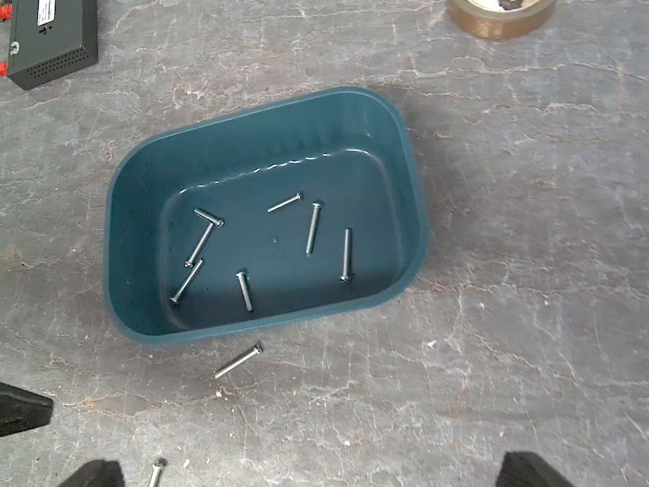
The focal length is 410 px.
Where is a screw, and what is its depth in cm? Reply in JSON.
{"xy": [316, 205], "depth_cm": 35.9}
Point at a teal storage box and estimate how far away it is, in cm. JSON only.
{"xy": [325, 145], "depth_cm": 36.5}
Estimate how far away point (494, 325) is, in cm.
30.7
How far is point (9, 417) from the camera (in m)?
0.21
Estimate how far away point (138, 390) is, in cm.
35.0
